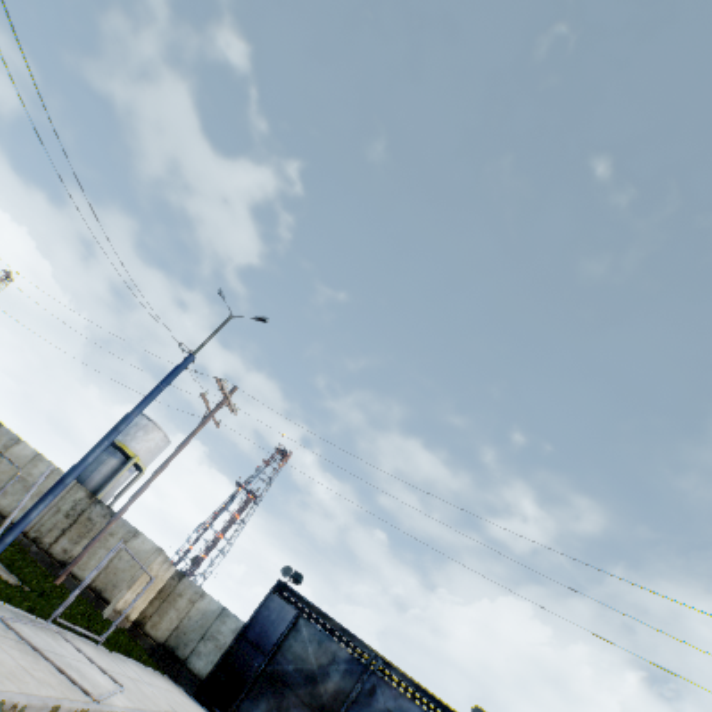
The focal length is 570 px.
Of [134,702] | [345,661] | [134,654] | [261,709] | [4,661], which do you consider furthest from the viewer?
[345,661]

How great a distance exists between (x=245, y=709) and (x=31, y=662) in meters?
19.0

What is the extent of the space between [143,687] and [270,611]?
471 inches

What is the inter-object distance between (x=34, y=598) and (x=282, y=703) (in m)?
14.6

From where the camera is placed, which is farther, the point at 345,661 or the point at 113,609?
the point at 345,661

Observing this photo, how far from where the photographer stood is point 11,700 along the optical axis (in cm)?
519

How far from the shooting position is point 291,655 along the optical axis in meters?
24.1

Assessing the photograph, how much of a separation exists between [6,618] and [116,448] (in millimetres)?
37832

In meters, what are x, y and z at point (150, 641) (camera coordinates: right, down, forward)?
(-9.12, 12.65, 23.55)

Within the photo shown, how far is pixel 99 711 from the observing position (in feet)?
25.4

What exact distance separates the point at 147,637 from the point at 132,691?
542 inches

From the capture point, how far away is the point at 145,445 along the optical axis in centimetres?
4420

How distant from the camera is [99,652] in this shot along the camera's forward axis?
43.4 ft

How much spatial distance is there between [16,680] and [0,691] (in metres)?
0.85

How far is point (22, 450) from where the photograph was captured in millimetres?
24504

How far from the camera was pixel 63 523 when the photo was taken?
22.9 m

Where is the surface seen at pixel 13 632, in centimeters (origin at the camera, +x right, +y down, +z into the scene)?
(-522, 421, 796)

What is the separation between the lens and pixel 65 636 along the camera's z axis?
1146 cm

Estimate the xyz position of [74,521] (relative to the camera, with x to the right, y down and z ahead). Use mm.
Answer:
(-12112, 7142, 22978)

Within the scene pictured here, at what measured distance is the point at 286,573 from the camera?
26.2m

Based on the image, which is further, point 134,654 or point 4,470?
point 4,470

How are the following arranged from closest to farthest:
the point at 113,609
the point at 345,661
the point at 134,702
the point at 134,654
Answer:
the point at 134,702, the point at 134,654, the point at 113,609, the point at 345,661
